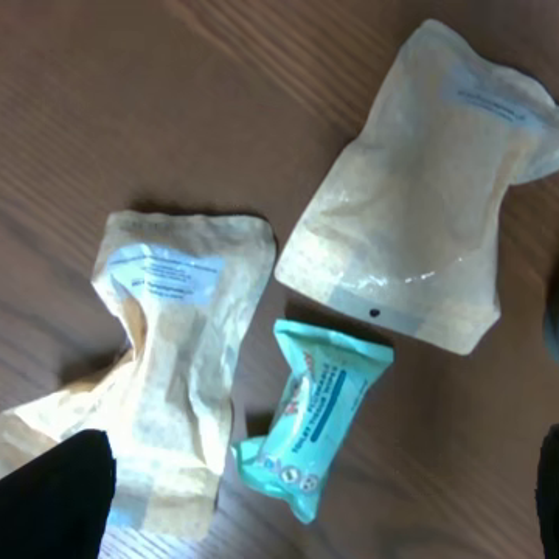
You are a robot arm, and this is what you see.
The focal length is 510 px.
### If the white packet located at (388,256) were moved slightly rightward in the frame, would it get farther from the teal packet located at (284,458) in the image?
Yes

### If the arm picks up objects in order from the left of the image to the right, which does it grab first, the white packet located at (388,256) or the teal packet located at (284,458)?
The teal packet

